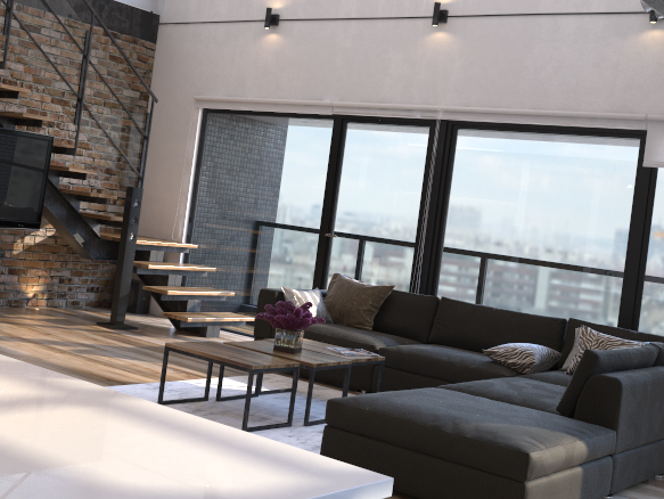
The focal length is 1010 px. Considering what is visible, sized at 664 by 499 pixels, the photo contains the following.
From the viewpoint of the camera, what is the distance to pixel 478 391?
545cm

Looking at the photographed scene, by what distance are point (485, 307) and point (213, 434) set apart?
17.8 feet

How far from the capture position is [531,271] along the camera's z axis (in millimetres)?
7686

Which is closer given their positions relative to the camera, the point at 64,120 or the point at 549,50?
the point at 549,50

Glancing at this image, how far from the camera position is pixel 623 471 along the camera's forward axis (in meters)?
5.10

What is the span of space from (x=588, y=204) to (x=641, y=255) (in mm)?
532

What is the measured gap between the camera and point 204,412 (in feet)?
18.4

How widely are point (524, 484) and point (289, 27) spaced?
575cm

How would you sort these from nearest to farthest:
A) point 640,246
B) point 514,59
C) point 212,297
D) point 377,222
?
point 640,246
point 514,59
point 377,222
point 212,297

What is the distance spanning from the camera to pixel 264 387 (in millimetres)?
6640

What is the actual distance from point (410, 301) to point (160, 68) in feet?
12.7

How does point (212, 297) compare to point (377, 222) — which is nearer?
point (377, 222)

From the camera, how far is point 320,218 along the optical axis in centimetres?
877

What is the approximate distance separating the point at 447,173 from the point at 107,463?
6.56m

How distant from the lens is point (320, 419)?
5.78m

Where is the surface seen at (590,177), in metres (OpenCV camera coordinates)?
(1.86, -0.53, 7.46)

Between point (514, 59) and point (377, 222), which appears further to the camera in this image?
point (377, 222)

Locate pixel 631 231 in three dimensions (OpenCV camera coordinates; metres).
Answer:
(2.09, -0.13, 7.26)

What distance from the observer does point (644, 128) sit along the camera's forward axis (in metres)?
7.16

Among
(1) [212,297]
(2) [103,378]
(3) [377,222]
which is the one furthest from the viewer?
(1) [212,297]

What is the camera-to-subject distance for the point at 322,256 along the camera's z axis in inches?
343

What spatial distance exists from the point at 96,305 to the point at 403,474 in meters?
5.89

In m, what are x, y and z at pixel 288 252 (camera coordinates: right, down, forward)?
(-0.38, 0.02, 8.94)
